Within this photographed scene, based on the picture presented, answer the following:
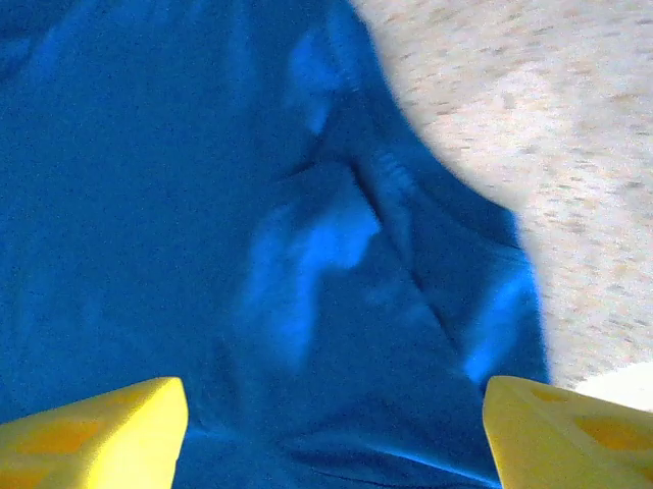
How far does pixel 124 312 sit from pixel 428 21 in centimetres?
27.3

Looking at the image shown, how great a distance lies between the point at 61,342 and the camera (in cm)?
32.3

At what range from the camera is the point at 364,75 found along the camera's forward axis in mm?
210

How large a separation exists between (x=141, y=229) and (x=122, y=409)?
0.754 feet

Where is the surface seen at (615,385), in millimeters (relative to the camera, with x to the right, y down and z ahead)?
(132, 63, 181)

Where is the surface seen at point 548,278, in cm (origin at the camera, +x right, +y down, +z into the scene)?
(10.4, 1.4, 18.7)

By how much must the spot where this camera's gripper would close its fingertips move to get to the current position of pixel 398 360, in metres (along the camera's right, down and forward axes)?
(0.037, 0.026, 0.123)

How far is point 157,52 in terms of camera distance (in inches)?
10.35

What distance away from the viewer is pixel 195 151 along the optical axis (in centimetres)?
25.7

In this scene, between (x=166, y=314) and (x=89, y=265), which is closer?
(x=166, y=314)

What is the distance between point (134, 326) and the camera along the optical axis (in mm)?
290

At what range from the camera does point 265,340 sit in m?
0.248

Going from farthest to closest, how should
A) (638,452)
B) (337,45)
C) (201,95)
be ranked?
(201,95)
(337,45)
(638,452)

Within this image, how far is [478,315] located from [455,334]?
15 mm

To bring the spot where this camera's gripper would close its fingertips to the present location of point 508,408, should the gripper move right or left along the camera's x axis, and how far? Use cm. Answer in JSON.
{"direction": "right", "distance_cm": 3.6}

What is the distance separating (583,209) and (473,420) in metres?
0.115

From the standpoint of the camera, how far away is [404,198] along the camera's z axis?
20.7cm

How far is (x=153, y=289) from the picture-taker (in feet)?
0.921

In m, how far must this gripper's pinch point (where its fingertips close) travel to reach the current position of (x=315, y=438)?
0.169

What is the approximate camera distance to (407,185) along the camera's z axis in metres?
0.206

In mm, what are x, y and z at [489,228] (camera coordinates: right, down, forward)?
(77, -10, 191)

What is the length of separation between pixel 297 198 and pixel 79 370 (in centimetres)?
23.8

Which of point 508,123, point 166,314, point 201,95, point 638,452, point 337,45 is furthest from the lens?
point 166,314

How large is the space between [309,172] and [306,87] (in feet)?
0.157

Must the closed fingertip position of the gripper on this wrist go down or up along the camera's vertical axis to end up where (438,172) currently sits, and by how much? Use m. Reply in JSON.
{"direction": "up", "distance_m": 0.073}

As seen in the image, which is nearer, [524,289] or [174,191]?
[524,289]
